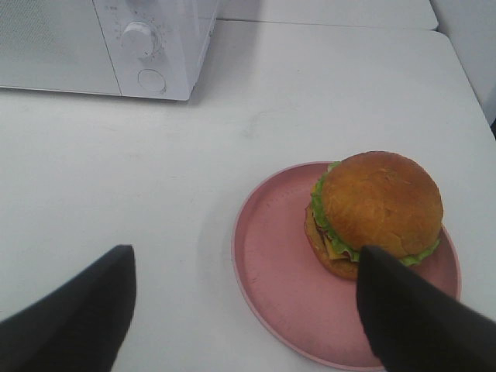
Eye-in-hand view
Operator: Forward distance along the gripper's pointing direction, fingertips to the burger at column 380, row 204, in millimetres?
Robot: 176 mm
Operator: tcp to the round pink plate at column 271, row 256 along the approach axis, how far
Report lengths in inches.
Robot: 9.1 in
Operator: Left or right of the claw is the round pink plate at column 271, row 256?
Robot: right
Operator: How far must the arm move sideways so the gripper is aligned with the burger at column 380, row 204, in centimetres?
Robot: 10.9 cm to the right
